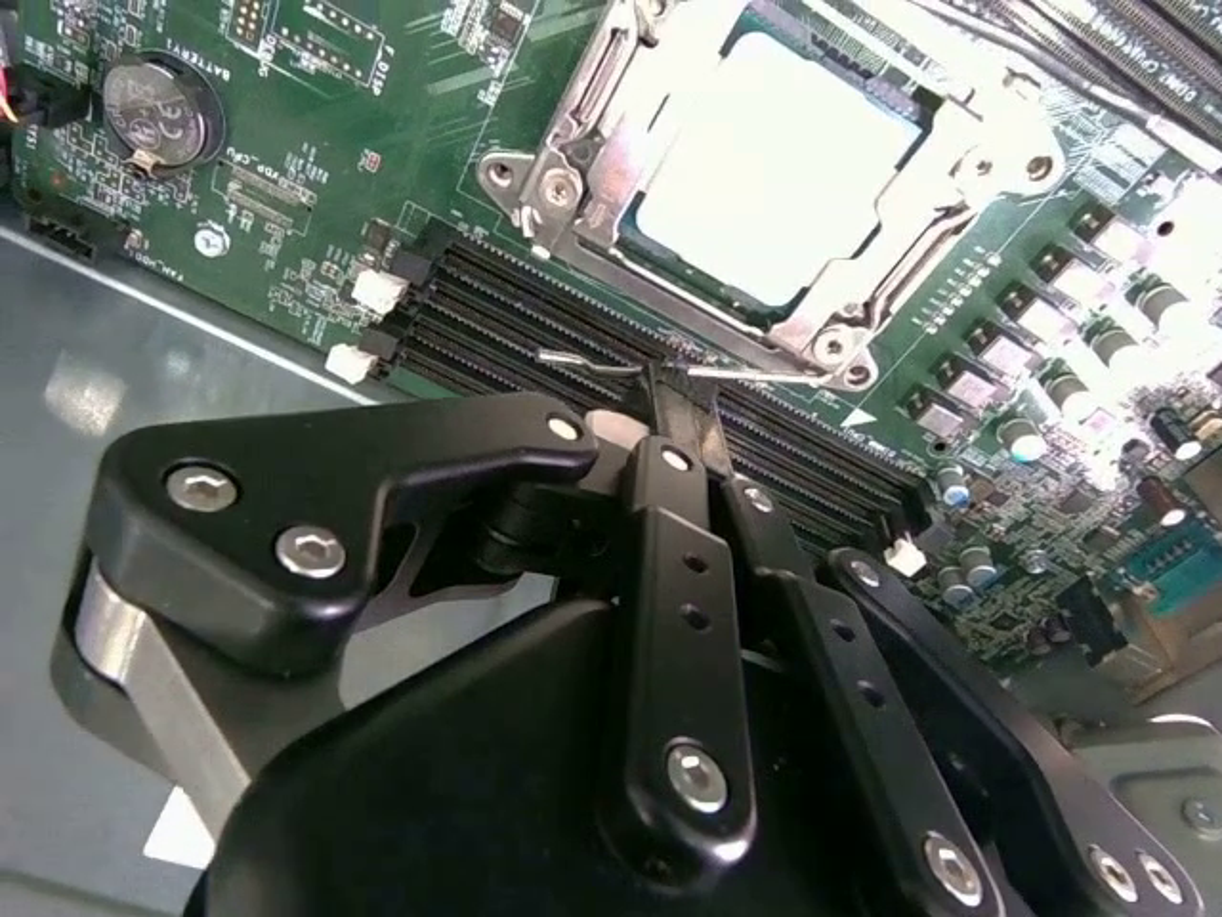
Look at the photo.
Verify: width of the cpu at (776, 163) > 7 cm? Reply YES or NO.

NO

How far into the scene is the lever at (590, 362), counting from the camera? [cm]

roughly 18.2 cm

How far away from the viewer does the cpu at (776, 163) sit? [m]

roughly 0.146 m

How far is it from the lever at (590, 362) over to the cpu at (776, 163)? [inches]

roughly 2.4 in

